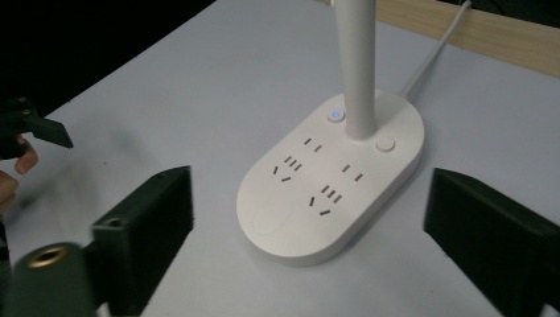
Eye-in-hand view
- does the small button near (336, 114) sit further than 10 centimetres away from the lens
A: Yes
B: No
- A
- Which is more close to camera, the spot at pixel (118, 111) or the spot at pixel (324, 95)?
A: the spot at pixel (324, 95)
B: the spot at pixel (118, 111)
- A
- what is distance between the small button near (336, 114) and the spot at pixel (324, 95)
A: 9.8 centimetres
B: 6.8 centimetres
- B
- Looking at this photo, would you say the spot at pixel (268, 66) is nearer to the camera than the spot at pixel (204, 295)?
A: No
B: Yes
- A
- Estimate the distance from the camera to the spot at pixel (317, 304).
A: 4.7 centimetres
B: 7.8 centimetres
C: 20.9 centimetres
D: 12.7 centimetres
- C
